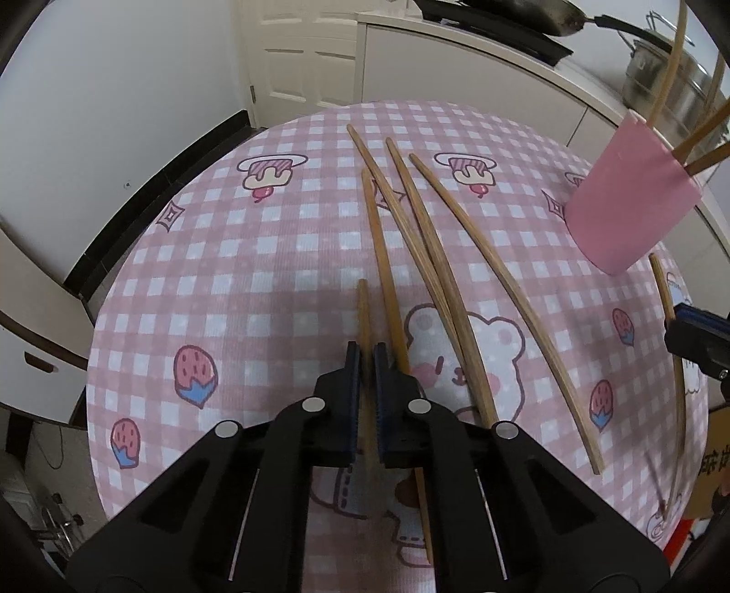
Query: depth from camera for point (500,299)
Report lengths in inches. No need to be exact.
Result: That's 6 inches.
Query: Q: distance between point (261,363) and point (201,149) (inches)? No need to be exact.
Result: About 61 inches apart.
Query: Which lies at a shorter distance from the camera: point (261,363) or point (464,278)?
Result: The closer one is point (261,363).
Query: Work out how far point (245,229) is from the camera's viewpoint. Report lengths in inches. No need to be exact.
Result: 6 inches.
